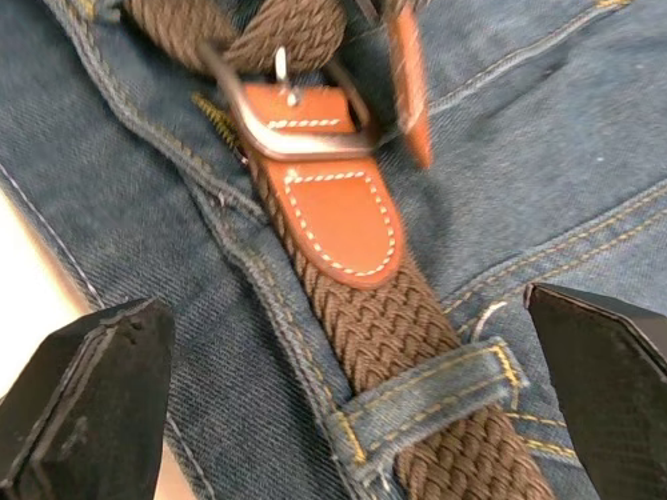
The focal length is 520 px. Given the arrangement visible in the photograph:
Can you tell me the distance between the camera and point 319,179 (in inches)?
4.94

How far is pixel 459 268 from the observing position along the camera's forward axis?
0.13 meters

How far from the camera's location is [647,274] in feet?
0.48

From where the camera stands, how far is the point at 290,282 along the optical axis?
117 mm

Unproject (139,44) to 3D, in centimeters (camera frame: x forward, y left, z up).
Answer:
(13.9, 5.2, 5.5)

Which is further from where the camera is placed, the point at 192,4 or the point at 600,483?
the point at 192,4

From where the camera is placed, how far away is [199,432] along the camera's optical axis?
0.11 metres

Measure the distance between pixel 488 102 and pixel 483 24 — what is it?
0.03 meters

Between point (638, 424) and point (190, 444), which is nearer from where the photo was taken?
point (638, 424)

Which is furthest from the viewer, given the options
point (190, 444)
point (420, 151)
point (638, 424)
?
point (420, 151)

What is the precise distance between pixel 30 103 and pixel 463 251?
120 millimetres

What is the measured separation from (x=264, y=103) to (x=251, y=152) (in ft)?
0.04

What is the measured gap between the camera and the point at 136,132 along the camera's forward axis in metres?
0.13

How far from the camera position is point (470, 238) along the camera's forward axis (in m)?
0.14

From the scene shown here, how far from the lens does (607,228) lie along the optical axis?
0.15 metres

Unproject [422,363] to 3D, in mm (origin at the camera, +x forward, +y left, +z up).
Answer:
(110, -19, -24)

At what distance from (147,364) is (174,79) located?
0.09 meters
